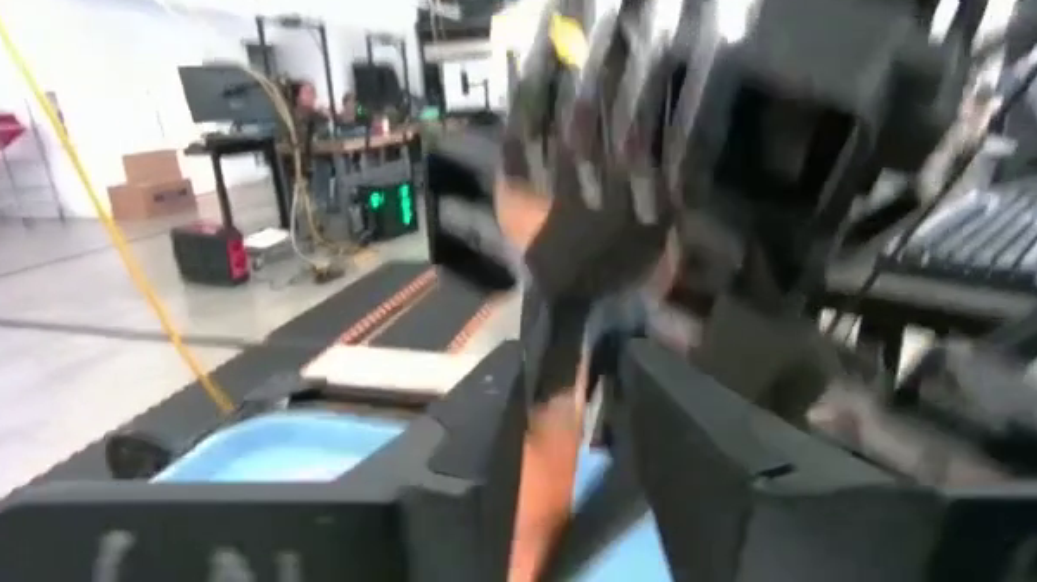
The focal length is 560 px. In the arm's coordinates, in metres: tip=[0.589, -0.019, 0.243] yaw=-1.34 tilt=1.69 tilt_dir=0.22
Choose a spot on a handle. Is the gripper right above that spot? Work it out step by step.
Handle: pixel (548, 461)
Going straight down, the gripper lands at: (578, 440)
Gap right in the picture ≈ -0.006 m
Gap up in the picture ≈ -0.003 m
Picture right, in the arm's axes = (cos(yaw), sin(yaw)) = (cos(-1.34), sin(-1.34)) = (0.229, -0.973)
Picture up, in the arm's axes = (-sin(yaw), cos(yaw)) = (0.973, 0.229)
Move = gap right × picture right + gap up × picture up = -0.006 × (0.229, -0.973) + (-0.003) × (0.973, 0.229) = (-0.004, 0.005) m
New position = tip + move = (0.589, -0.019) + (-0.004, 0.005) = (0.585, -0.014) m
Length of the move = √((-0.004)² + 0.005²) = 0.006 m
Lined up (within 0.02 m)? 0.006 < 0.02, so yes
